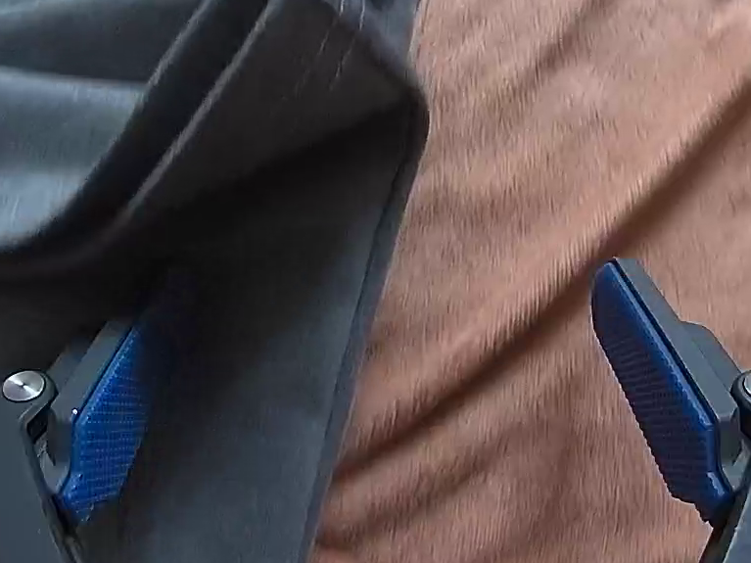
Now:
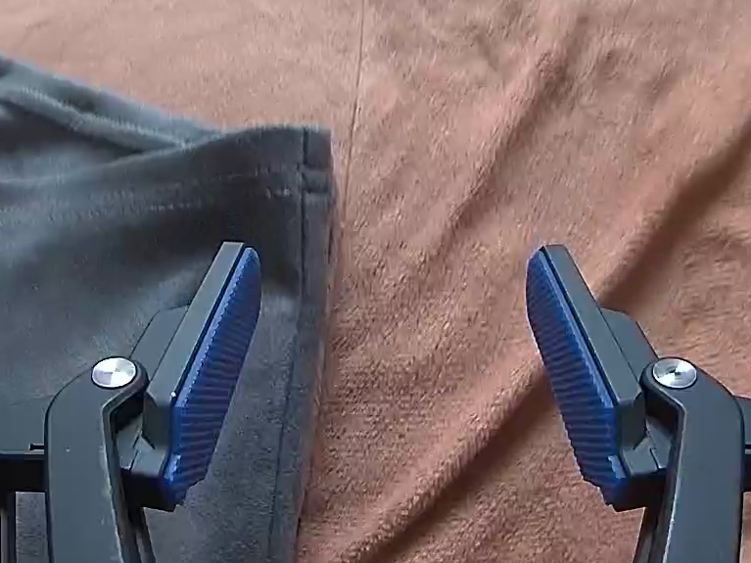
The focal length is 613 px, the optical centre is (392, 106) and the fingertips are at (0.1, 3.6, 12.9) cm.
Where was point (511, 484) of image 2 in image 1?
[573, 337]
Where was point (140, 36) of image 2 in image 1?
out of view
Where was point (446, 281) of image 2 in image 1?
[526, 116]
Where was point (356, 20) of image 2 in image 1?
out of view
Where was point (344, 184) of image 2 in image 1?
out of view
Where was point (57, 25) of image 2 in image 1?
out of view
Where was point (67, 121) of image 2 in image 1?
out of view
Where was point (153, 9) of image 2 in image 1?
out of view
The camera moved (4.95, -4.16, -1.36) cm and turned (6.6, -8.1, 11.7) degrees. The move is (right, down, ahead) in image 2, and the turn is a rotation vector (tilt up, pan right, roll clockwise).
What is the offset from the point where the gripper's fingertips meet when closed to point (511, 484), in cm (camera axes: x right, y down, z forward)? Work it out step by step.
Same point in image 1: (573, 337)
Lens distortion: large, but it mostly cancels out here
Corrected for the turn = (573, 337) rotated by (-6.6, 8.1, -11.7) degrees = (741, 382)
Disparity in x = 741 - 511 = 230 px
Pixels from centre = 741 - 392 = 349 px
Depth = (focal length · move right - pixels from centre · move ahead) / disparity = (613 · 4.95 - 349 · (-1.36)) / 230 = (3034.35 - (-474.64)) / 230 = 3508.99 / 230 = 15.3 cm
Right of the camera ≈ 3.5 cm
Down from the camera ≈ 11.2 cm
From the fingertips = (right, down, depth) - fingertips = (3.5, 11.2, 15.3) - (0.1, 3.6, 12.9) = (3.4, 7.6, 2.4) cm
Would closing now pinch that exact spot? no
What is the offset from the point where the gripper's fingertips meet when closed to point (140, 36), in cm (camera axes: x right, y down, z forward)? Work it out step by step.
Same point in image 1: out of view, so can't triangulate
Estimated depth ≈ 25.0 cm
Right of the camera ≈ -11.0 cm
Down from the camera ≈ -3.1 cm
From the fingertips = (right, down, depth) - fingertips = (-11.0, -3.1, 25.0) - (0.1, 3.6, 12.9) = (-11.1, -6.7, 12.1) cm
Would closing now pinch that exact spot? no
